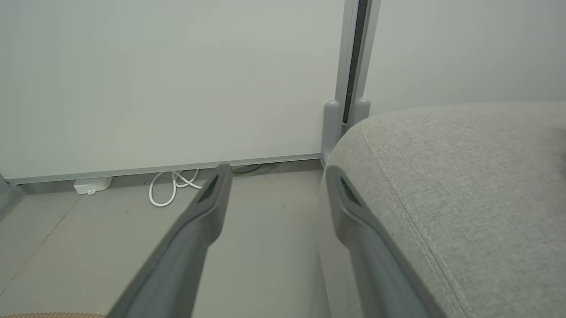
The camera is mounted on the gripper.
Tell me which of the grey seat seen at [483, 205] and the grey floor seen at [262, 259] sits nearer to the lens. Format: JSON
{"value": "grey seat"}

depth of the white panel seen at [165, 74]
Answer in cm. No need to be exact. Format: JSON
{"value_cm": 52}

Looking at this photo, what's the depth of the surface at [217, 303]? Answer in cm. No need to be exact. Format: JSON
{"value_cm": 45}

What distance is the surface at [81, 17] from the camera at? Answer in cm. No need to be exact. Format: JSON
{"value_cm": 44}

